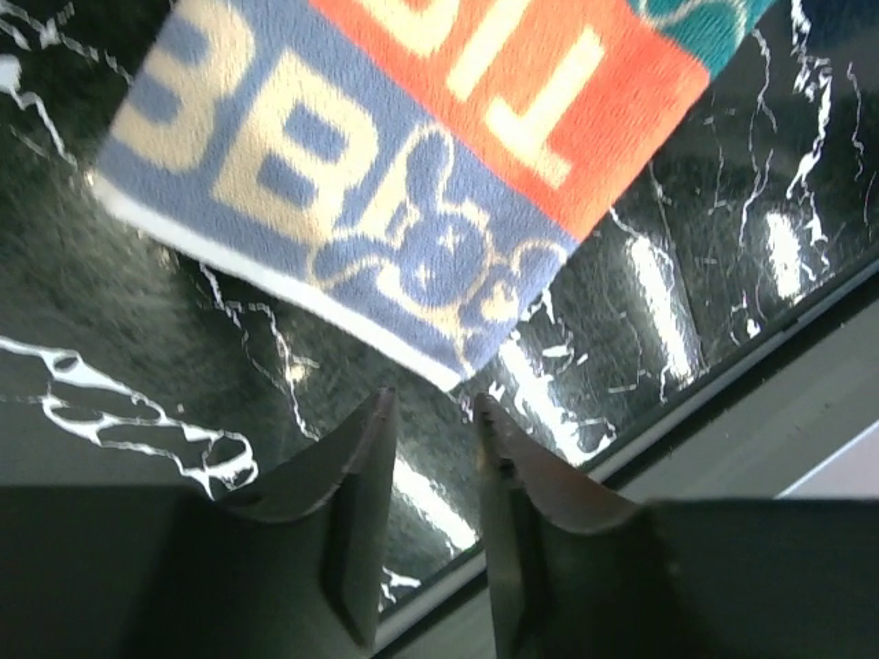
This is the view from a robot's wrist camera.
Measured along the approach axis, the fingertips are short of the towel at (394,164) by 2.2 inches.
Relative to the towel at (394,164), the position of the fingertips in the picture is lower.
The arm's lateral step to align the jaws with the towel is 0.5 inches to the left.
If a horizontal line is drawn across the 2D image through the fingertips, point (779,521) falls below it.
